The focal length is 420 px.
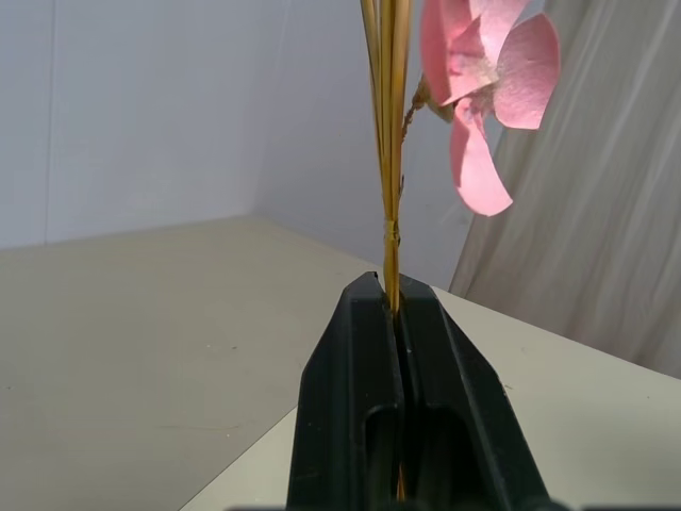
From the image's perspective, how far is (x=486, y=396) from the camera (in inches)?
2.48

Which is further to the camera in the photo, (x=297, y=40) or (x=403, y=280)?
(x=297, y=40)

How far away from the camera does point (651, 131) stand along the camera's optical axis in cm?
118.5

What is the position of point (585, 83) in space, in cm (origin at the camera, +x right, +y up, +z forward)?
(71.6, 51.0, 121.0)

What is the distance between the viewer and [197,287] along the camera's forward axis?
1.608 feet

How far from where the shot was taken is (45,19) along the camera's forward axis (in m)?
0.433

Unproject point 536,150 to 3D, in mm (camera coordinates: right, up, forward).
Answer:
(613, 336, 1303)

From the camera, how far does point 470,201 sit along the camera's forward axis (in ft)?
0.287

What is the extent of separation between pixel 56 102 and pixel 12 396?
1.131ft

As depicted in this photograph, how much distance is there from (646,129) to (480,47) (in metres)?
1.430

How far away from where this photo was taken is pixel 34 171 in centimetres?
47.2

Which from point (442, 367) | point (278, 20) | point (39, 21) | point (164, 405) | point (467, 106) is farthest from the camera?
point (278, 20)

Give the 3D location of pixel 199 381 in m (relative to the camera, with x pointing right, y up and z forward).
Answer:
(-0.115, -0.102, 0.341)

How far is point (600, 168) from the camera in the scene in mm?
1257

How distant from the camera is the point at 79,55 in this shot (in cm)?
47.4

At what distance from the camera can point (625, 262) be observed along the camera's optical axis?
51.09 inches

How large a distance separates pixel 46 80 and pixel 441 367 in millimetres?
556

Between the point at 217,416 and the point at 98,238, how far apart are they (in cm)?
36.3

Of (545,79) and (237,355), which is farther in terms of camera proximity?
(237,355)

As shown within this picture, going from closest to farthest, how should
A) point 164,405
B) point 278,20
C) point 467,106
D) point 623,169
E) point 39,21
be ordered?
1. point 467,106
2. point 164,405
3. point 39,21
4. point 278,20
5. point 623,169

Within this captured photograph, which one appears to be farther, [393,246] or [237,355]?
[237,355]

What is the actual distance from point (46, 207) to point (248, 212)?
0.394m

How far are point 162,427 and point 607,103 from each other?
140.5 centimetres
